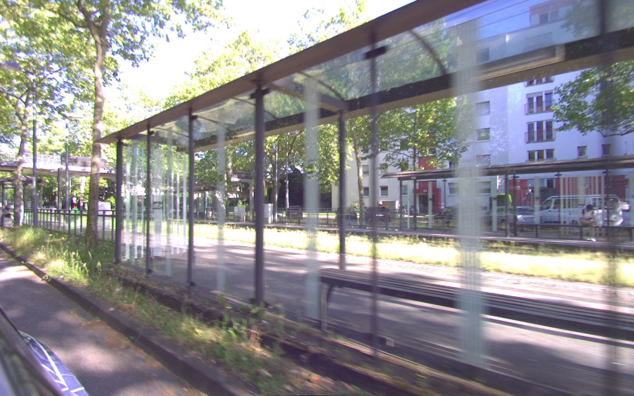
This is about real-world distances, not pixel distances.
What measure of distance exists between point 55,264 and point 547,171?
15.0 m

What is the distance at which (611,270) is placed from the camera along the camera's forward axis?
635 centimetres

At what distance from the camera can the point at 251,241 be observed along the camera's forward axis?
12566 millimetres

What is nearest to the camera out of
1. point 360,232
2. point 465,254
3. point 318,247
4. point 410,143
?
point 465,254

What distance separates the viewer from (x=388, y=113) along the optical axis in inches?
96.2

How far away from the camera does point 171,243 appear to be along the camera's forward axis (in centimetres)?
674

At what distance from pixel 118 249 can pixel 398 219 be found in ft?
88.2

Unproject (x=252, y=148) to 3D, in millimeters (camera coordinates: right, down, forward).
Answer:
(-595, -466, 3299)

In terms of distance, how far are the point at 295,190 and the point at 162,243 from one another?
4.66m

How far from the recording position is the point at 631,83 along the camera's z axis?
1513 mm

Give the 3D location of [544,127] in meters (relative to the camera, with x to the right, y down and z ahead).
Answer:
(22.42, -6.45, 31.75)

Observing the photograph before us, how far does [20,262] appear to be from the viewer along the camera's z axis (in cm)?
812

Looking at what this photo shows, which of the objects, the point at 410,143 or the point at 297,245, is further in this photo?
the point at 410,143

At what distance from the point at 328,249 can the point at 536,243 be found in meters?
6.04

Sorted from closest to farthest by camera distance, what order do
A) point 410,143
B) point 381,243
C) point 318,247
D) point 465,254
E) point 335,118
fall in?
1. point 335,118
2. point 465,254
3. point 318,247
4. point 381,243
5. point 410,143

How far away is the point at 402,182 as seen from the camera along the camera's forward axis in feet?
130

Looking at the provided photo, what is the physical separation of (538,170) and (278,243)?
32.3ft

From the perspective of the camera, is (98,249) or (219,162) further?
(98,249)

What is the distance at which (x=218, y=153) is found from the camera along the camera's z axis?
3.80 m

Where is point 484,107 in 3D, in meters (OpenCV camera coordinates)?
(1.03, -0.52, 1.97)

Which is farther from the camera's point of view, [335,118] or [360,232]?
[360,232]

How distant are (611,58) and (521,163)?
11489 mm

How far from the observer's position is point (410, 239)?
12007 mm
